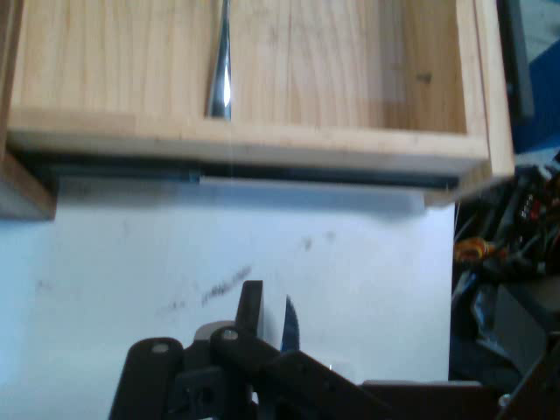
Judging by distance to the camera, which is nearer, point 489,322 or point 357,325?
point 357,325

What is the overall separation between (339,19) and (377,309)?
24.8 cm

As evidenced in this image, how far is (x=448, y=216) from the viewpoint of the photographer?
45.2 centimetres

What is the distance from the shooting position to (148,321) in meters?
0.386

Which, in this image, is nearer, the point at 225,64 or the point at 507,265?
the point at 225,64

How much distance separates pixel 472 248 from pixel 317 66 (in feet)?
1.250

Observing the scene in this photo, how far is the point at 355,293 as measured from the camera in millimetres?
419

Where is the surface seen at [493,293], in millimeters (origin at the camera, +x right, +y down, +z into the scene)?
(292, 116, 731)

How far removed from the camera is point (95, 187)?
40.3 cm

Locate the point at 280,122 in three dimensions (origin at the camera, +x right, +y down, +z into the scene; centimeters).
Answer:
(0.0, -7.0, 42.6)

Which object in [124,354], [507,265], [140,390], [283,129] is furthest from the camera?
[507,265]

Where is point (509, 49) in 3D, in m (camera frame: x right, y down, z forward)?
(0.190, -0.133, 0.444)

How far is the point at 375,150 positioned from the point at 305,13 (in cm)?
18.4

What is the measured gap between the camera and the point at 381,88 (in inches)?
17.74

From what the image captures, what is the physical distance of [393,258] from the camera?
1.421 ft

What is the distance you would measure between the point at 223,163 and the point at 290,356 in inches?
9.54

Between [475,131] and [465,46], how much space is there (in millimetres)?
64

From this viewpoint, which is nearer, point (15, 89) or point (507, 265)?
point (15, 89)

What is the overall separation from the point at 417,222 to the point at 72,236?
0.898 feet

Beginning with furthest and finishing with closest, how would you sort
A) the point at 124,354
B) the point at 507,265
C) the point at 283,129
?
1. the point at 507,265
2. the point at 124,354
3. the point at 283,129

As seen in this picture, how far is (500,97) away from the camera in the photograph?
14.42 inches

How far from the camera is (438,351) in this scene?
419 millimetres

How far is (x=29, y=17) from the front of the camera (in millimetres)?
408
